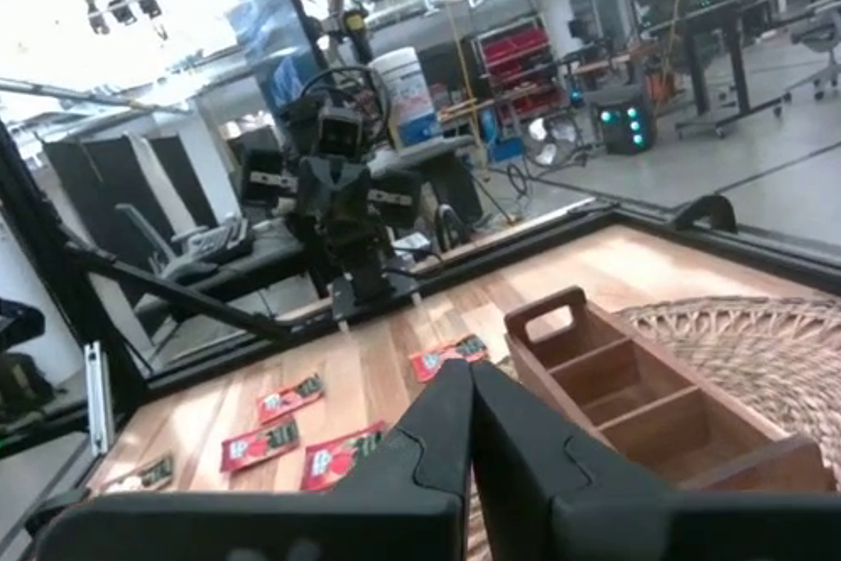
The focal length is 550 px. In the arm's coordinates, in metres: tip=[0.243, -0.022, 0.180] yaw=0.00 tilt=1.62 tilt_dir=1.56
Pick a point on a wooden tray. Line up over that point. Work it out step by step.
Wooden tray: pixel (600, 372)
Going straight down, the gripper lands: below the picture
Offset right in the picture ~ 0.078 m
Offset up in the picture ~ 0.247 m
Picture right, in the arm's axes = (cos(yaw), sin(yaw)) = (cos(0.00), sin(0.00)) = (1.000, 0.000)
Picture up, in the arm's axes = (-sin(yaw), cos(yaw)) = (0.000, 1.000)
Move = offset right * picture right + offset up * picture up = 0.078 * (1.000, 0.000) + 0.247 * (0.000, 1.000) = (0.078, 0.247) m
Goal = tip + move = (0.243, -0.022) + (0.078, 0.247) = (0.321, 0.225) m
Distance to move = sqrt(0.078**2 + 0.247**2) = 0.259 m
Lined up before moving (within 0.02 m)? 0.259 >= 0.02, so no
